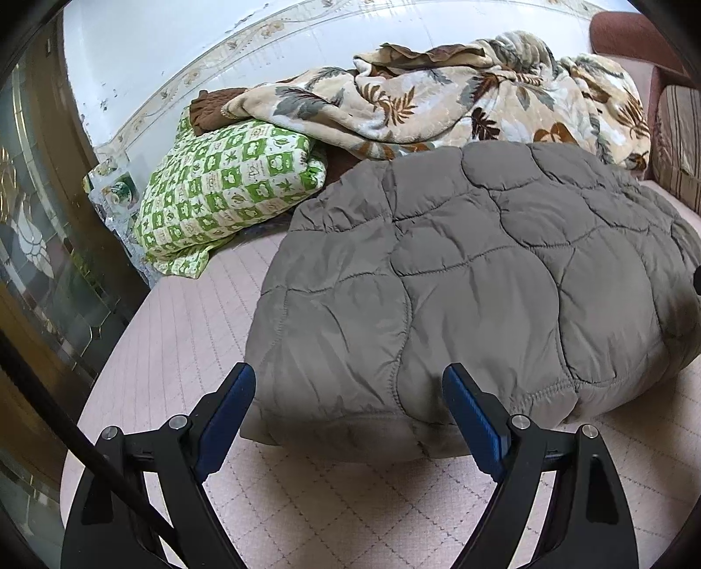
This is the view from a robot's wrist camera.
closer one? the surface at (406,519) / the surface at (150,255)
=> Pretty sure it's the surface at (406,519).
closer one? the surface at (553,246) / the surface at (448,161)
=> Pretty sure it's the surface at (553,246).
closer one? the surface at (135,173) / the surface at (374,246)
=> Pretty sure it's the surface at (374,246).
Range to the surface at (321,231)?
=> Maybe 10.9 in.
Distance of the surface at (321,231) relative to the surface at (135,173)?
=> ~35.2 in
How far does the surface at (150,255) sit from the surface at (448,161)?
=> Close to 25.8 in.
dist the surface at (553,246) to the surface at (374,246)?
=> The distance is about 5.5 in.
